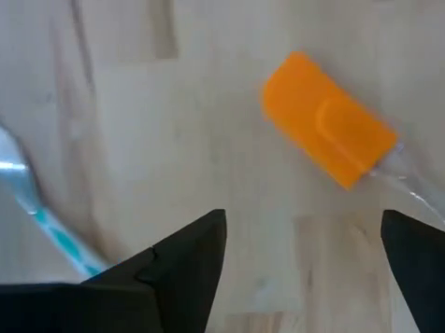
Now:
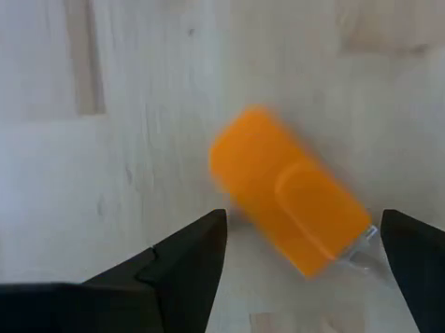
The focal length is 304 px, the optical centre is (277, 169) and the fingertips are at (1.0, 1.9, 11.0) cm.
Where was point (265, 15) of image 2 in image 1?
out of view
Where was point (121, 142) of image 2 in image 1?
[191, 82]
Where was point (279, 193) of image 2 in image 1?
[319, 122]
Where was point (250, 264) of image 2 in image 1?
[294, 179]
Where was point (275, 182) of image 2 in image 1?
[315, 113]
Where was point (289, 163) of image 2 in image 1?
[326, 98]
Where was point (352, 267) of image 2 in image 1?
[384, 178]
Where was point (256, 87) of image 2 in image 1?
[299, 32]
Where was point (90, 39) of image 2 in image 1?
out of view
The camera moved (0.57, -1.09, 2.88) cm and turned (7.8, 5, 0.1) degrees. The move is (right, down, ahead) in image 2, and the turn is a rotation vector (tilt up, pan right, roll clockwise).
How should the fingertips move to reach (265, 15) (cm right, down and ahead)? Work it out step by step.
In image 1: out of view, so can't triangulate
Estimated depth ≈ 11.1 cm
Right of the camera = (x - centre x) * depth / focal length = (265 - 277) * 11.1 / 304 = -0.4 cm
Down from the camera = (y - centre y) * depth / focal length = (15 - 169) * 11.1 / 304 = -5.6 cm
From the fingertips = (right, down, depth) - fingertips = (-0.4, -5.6, 11.1) - (1.0, 1.9, 11.0) = (-1.4, -7.5, 0.1) cm
Would the fingertips close on that exact spot? no
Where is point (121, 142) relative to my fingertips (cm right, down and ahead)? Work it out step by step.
In image 1: (191, 82)
Lens distortion: small
With the camera's turn undone = (191, 82) rotated by (-7.8, -5, -0.1) degrees = (164, 124)
Disparity in x = 164 - 121 = 43 px
Pixels from centre = 164 - 277 = -113 px
Depth = (focal length * move right - pixels from centre * move ahead) / disparity = (304 * 0.57 - (-113) * 2.88) / 43 = (173.28 - (-325.44)) / 43 = 498.72 / 43 = 11.6 cm
Right of the camera = (x - centre x) * depth / focal length = (121 - 277) * 11.6 / 304 = -6.0 cm
Down from the camera = (y - centre y) * depth / focal length = (142 - 169) * 11.6 / 304 = -1.0 cm
From the fingertips = (right, down, depth) - fingertips = (-6.0, -1.0, 11.6) - (1.0, 1.9, 11.0) = (-7.0, -2.9, 0.6) cm
Would the fingertips close on that exact spot? no
